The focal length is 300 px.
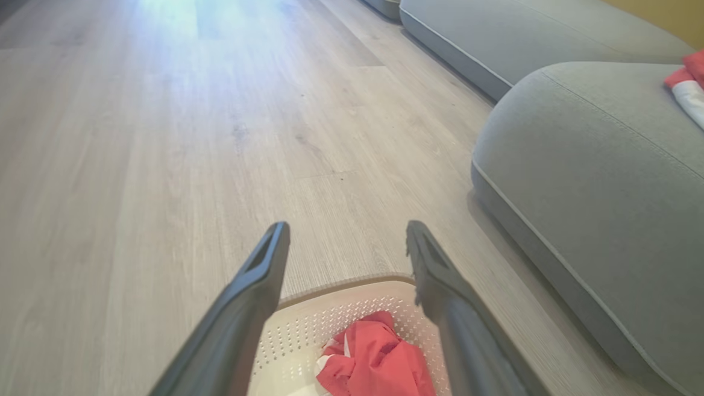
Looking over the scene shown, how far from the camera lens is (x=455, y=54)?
124.9 cm

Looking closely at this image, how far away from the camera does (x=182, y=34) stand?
4.129 feet

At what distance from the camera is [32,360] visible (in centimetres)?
41.5

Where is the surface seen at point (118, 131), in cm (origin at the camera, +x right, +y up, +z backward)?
(-62.6, 17.9, -77.7)

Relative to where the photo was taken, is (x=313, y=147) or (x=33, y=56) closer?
(x=313, y=147)

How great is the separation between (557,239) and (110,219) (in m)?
0.860

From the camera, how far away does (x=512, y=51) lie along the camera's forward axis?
99.1cm

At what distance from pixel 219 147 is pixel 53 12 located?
134.9cm

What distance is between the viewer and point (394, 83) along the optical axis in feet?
3.868

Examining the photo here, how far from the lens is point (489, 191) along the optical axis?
640 mm

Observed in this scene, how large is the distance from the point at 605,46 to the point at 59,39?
6.164ft

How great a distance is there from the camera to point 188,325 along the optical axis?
0.478 metres

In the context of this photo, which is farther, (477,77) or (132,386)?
(477,77)

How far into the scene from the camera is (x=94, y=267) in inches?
20.58

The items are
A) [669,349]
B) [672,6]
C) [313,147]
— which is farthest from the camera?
[672,6]

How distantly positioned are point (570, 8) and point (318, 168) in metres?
1.005

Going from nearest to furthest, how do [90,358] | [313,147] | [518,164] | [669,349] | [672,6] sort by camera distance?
[669,349] → [90,358] → [518,164] → [313,147] → [672,6]

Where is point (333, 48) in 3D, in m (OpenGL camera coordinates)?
(-0.090, 0.693, -1.350)

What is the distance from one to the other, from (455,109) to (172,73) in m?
1.021

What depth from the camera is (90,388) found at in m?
0.404

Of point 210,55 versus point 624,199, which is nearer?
point 624,199

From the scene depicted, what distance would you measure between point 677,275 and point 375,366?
1.345 feet

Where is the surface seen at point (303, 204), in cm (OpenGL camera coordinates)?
(-11.3, -1.5, -68.3)
